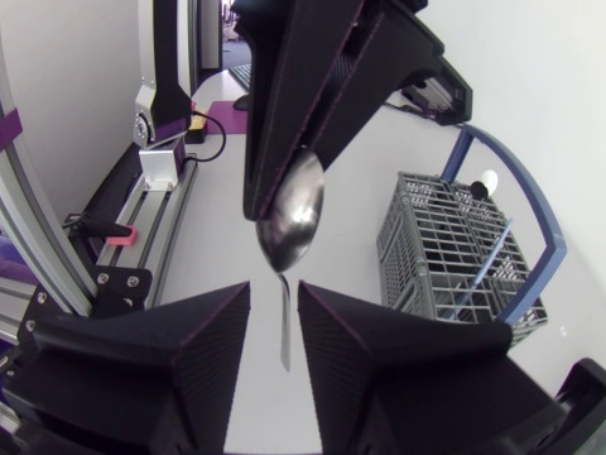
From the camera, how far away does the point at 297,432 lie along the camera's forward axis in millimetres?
222

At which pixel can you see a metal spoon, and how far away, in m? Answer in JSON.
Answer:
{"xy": [292, 225], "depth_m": 0.078}

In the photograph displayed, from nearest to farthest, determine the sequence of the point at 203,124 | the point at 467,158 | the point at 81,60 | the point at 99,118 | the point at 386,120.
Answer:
the point at 203,124
the point at 467,158
the point at 386,120
the point at 81,60
the point at 99,118

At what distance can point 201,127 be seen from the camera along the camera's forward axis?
0.57 meters

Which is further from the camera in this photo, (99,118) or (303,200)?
(99,118)

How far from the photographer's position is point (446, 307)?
8.60 inches

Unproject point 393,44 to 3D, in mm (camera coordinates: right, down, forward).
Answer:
(31, -58, 76)

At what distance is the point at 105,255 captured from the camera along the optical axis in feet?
0.96

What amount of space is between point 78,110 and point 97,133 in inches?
10.42

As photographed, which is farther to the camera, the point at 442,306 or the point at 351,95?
the point at 442,306

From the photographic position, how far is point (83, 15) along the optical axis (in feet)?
3.00

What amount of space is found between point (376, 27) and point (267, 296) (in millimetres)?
308

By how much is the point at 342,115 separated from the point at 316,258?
32.0 centimetres

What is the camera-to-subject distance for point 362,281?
1.211 ft

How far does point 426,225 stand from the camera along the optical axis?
0.948ft

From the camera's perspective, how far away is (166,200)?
1.275 feet

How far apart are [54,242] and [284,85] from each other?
19.0cm

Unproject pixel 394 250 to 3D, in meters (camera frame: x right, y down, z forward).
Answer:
(0.111, 0.029, 0.336)
